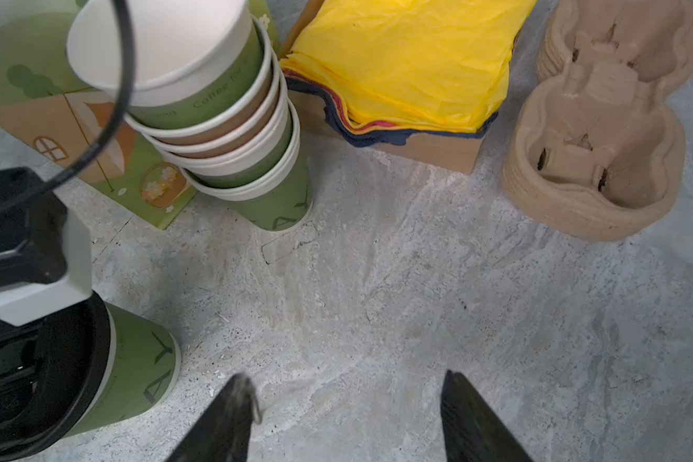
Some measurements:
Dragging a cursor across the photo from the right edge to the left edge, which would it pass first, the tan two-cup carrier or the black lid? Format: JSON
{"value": "the tan two-cup carrier"}
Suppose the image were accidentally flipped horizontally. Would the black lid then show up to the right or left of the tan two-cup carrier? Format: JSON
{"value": "right"}
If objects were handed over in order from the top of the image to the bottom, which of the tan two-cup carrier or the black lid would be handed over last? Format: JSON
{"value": "the black lid"}
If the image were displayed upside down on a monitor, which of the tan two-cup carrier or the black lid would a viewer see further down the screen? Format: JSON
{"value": "the tan two-cup carrier"}
